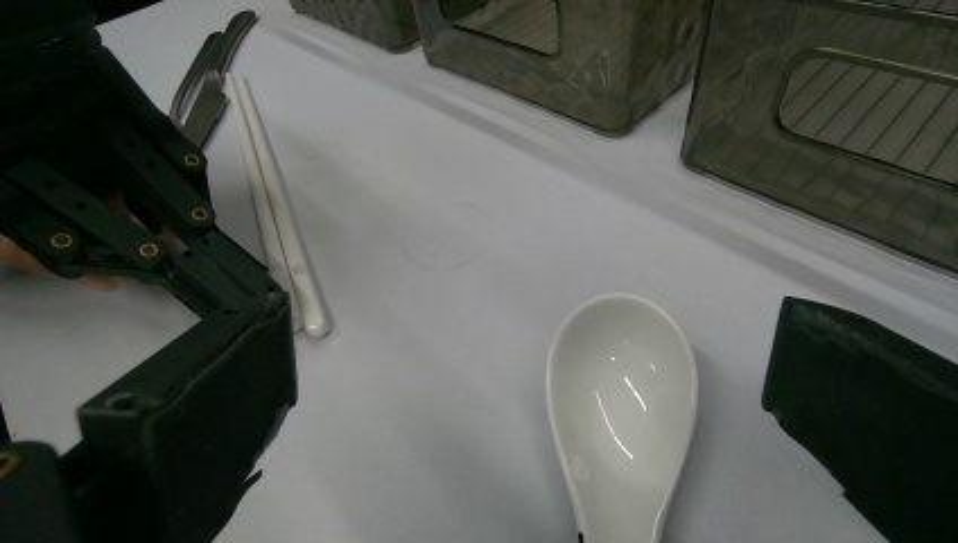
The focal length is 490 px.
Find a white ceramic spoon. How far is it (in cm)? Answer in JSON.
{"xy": [622, 408], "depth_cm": 14.8}
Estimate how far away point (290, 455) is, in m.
0.158
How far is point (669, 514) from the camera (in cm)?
13.0
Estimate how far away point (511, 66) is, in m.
0.253
